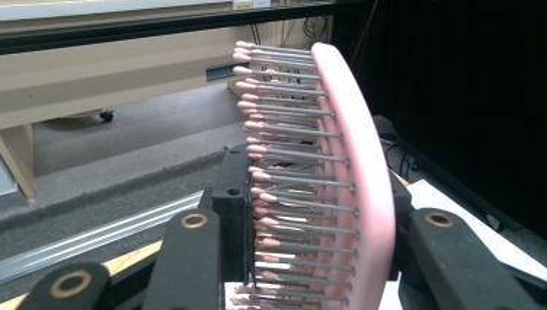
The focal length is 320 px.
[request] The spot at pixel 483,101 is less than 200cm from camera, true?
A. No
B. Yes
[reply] B
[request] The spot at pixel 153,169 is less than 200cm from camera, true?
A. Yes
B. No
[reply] A
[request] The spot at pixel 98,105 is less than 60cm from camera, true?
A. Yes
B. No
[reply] B
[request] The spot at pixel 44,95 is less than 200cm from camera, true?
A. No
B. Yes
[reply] B
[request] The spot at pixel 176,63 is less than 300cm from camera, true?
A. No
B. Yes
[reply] B
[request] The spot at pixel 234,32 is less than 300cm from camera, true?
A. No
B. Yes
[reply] B
